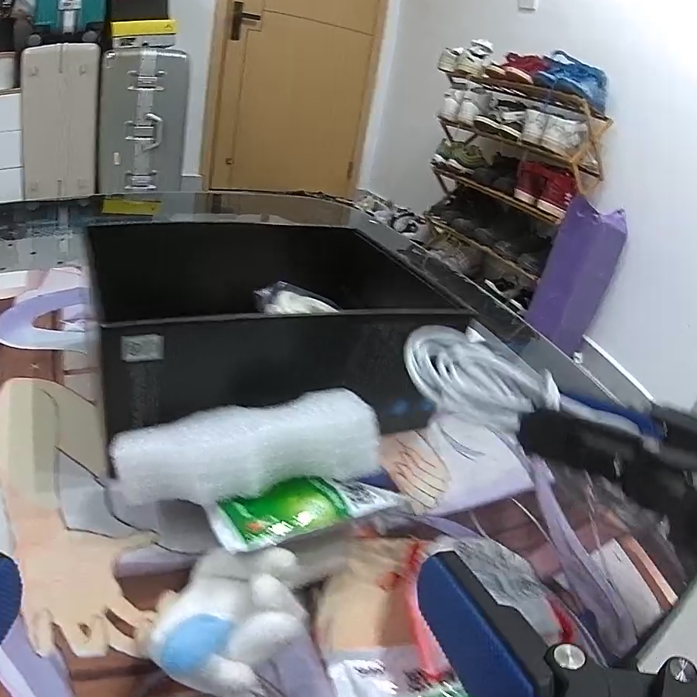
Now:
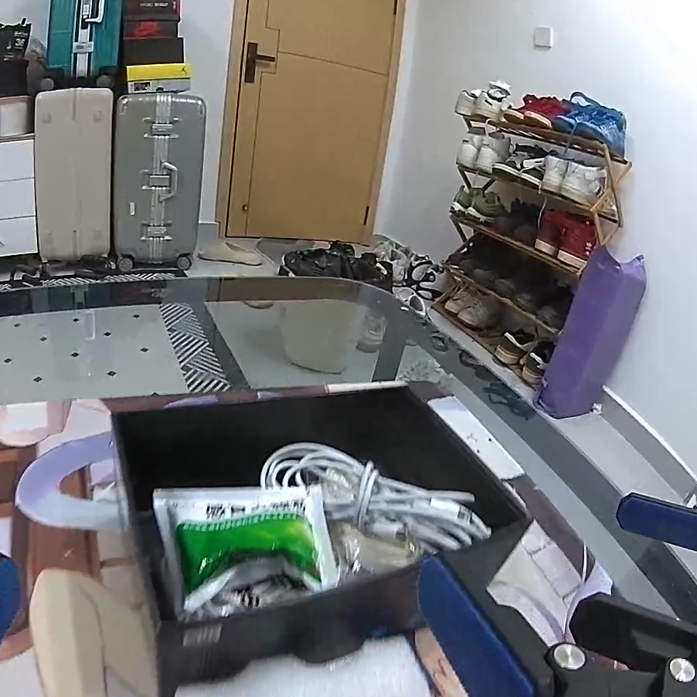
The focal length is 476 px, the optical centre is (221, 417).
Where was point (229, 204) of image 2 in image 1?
[213, 157]
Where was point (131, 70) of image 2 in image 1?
[117, 26]
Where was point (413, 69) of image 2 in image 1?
[399, 30]
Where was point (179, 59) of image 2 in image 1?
[165, 15]
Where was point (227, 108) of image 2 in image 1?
[212, 65]
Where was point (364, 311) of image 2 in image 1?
hidden
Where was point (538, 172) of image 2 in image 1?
[518, 125]
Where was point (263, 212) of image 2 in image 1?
[246, 165]
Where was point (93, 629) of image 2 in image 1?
[51, 420]
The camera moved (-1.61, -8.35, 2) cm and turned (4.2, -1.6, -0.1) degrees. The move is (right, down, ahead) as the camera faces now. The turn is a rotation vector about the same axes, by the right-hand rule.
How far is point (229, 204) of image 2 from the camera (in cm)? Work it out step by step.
In image 1: (213, 157)
Lens distortion: too large to triangulate
Depth ≈ 227.4 cm
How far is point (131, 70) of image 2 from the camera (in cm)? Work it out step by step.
In image 1: (117, 26)
Lens distortion: too large to triangulate
Depth ≈ 145.3 cm
